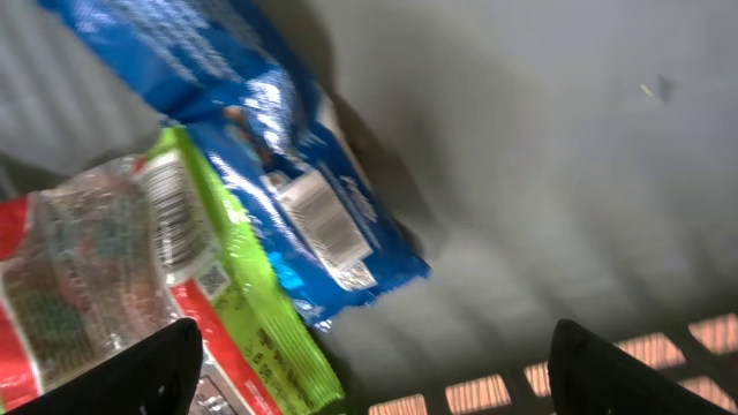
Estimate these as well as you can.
* **the blue packet separation from fingertips:** 4.1 in
